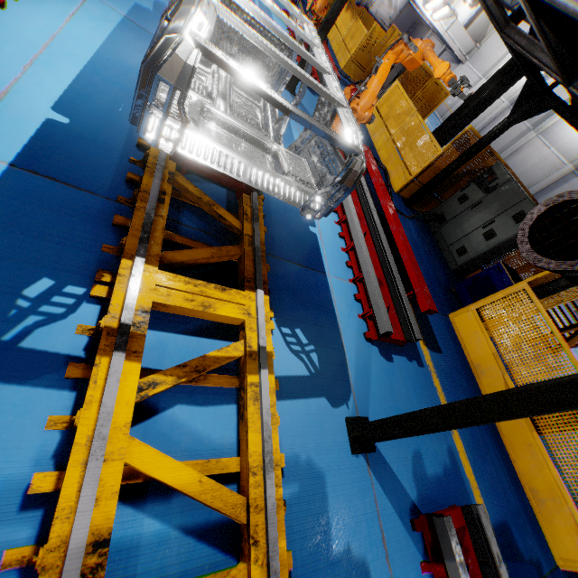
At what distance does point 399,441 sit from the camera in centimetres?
356

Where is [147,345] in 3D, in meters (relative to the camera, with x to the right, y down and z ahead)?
(-1.18, 0.47, 2.42)

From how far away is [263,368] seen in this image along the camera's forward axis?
8.69ft

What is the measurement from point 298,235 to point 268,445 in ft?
9.93

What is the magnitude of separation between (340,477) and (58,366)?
103 inches

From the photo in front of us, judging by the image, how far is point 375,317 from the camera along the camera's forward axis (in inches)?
164

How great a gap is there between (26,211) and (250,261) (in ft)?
6.49

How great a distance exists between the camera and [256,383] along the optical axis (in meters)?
2.58

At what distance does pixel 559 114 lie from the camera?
5.91 m

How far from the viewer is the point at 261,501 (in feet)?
6.99

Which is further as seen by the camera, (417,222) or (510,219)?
(417,222)

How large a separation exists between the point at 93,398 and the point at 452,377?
530cm

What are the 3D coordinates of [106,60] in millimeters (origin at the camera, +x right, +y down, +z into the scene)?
(-2468, -3090, 3900)

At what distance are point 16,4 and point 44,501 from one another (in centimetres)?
529

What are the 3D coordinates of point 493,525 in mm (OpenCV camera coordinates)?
(2690, 3106, 3801)

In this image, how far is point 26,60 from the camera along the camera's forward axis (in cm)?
313

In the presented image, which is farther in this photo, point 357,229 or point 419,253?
point 419,253

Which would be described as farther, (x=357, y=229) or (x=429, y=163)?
(x=429, y=163)

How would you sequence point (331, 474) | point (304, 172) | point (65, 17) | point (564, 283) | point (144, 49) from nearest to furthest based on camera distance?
point (331, 474), point (304, 172), point (65, 17), point (144, 49), point (564, 283)

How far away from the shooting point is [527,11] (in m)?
3.38

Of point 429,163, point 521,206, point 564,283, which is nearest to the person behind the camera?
point 564,283

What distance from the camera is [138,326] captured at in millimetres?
2238

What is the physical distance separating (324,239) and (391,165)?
5473 millimetres
